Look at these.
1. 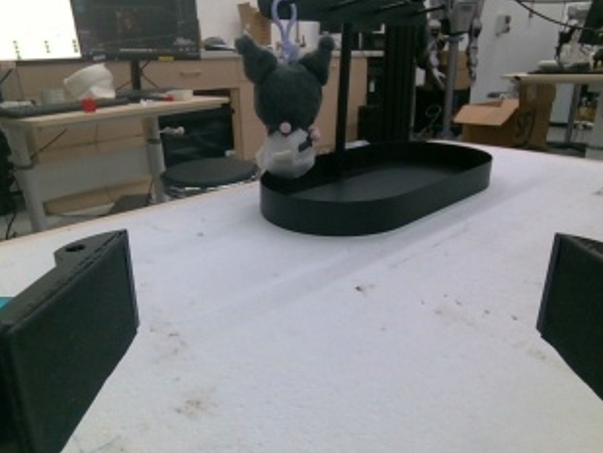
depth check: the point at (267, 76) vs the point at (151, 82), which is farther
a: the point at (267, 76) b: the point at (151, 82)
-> b
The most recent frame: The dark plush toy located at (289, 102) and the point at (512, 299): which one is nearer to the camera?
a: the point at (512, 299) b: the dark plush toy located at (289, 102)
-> a
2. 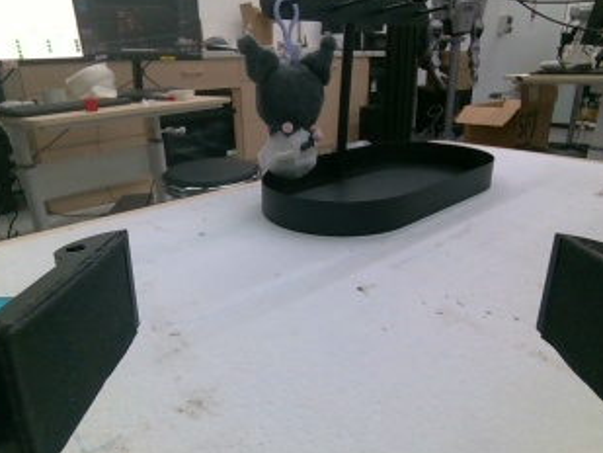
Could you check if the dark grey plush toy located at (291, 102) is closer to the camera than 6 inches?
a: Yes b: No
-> b
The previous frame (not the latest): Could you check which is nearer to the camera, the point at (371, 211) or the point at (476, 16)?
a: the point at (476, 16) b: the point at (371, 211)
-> b
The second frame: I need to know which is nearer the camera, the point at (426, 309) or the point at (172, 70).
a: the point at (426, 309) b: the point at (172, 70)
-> a
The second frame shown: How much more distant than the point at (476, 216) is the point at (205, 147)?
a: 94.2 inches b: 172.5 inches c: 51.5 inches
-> a
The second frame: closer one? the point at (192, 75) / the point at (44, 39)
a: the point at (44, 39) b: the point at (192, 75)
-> a
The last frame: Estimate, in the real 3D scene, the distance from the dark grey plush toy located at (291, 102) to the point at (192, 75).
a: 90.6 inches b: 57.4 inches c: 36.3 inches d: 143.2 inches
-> a
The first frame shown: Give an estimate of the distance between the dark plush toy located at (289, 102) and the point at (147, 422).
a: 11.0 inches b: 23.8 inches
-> a
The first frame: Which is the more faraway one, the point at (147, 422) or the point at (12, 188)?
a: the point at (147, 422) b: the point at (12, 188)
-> b
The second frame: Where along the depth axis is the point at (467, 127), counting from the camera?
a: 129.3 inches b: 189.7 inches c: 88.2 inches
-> c
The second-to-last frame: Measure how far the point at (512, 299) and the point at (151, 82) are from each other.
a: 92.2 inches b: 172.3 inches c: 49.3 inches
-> a
